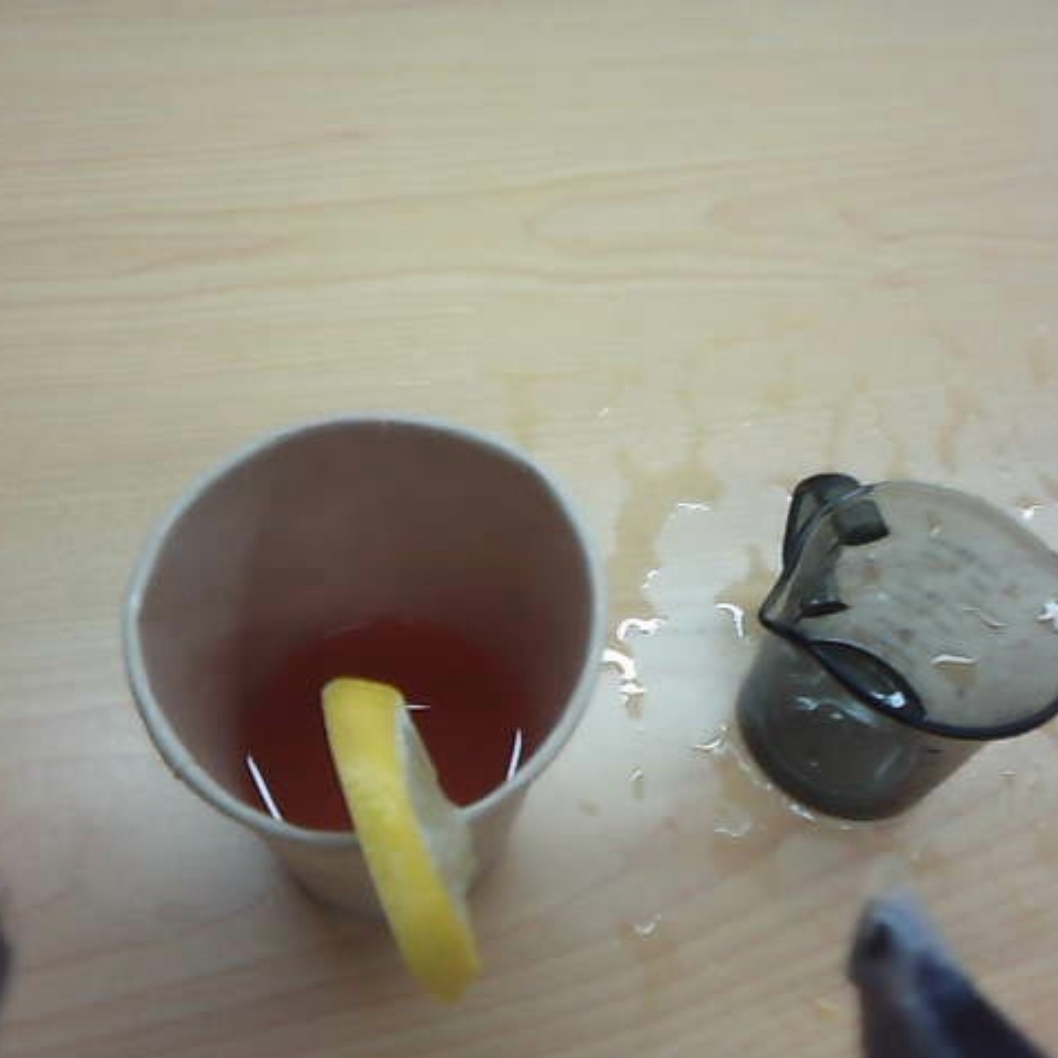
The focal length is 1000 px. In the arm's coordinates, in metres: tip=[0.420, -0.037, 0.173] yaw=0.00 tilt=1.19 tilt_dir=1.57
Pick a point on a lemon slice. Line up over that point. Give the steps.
Lemon slice: at (400, 835)
Where the gripper would land: (435, 1018)
Gap right in the picture ≈ -0.005 m
Gap up in the picture ≈ 0.017 m
Picture right, in the arm's axes = (cos(yaw), sin(yaw)) = (cos(0.00), sin(0.00)) = (1.000, 0.000)
Picture up, in the arm's axes = (-sin(yaw), cos(yaw)) = (0.000, 1.000)
Move = gap right × picture right + gap up × picture up = -0.005 × (1.000, 0.000) + 0.017 × (0.000, 1.000) = (-0.005, 0.017) m
Goal = tip + move = (0.420, -0.037) + (-0.005, 0.017) = (0.415, -0.020) m
Distance to move = √((-0.005)² + 0.017²) = 0.018 m
Lined up already (within 0.02 m)? 0.018 < 0.02, so yes
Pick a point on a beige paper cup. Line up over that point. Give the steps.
Beige paper cup: at (214, 557)
Where the gripper would land: (435, 1018)
Gap right in the picture ≈ -0.043 m
Gap up in the picture ≈ 0.073 m
Picture right, in the arm's axes = (cos(yaw), sin(yaw)) = (cos(0.00), sin(0.00)) = (1.000, 0.000)
Picture up, in the arm's axes = (-sin(yaw), cos(yaw)) = (0.000, 1.000)
Move = gap right × picture right + gap up × picture up = -0.043 × (1.000, 0.000) + 0.073 × (0.000, 1.000) = (-0.043, 0.073) m
Goal = tip + move = (0.420, -0.037) + (-0.043, 0.073) = (0.377, 0.036) m
Distance to move = √((-0.043)² + 0.073²) = 0.085 m
Lined up already (within 0.02 m)? 0.085 ≥ 0.02, so no
